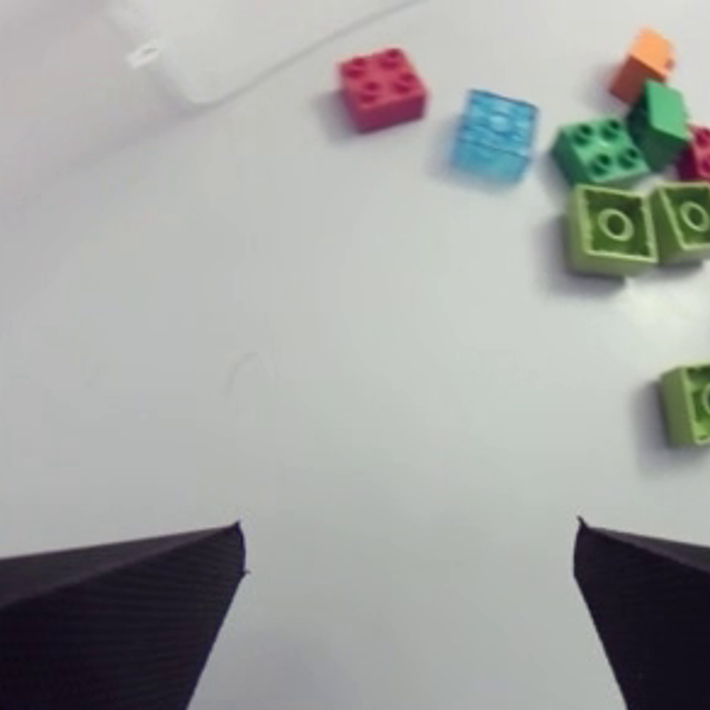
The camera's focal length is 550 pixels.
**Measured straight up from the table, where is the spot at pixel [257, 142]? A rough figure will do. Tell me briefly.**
Its height is 0 inches.

